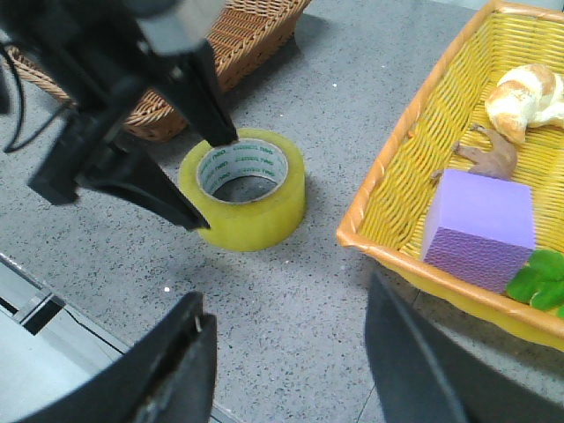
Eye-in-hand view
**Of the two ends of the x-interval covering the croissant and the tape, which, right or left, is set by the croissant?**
right

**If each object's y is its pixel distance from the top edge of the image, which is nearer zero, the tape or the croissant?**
the croissant

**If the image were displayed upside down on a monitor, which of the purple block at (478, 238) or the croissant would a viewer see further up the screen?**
the purple block

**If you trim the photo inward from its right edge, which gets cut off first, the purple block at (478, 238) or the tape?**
the purple block

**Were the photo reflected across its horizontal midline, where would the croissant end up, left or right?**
right

